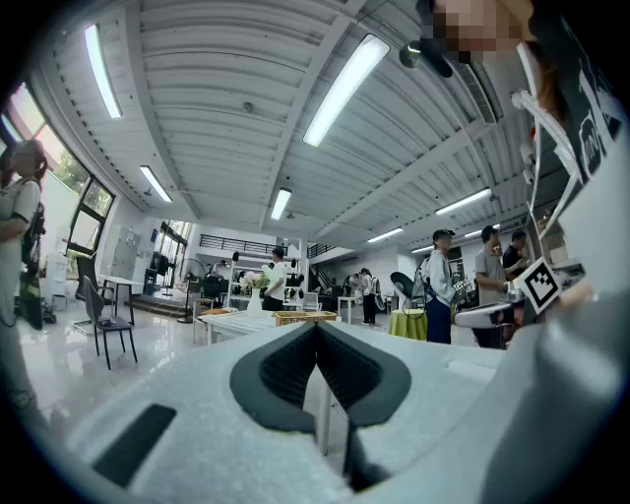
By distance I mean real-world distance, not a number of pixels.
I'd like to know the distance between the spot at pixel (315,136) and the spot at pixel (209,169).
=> approximately 215.9 centimetres
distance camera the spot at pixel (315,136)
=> approximately 140.9 centimetres
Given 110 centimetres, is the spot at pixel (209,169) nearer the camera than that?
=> no
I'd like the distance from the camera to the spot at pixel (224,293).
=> approximately 384.8 centimetres
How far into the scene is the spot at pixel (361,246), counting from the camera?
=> approximately 539.5 centimetres
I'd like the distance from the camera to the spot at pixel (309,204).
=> approximately 350.2 centimetres
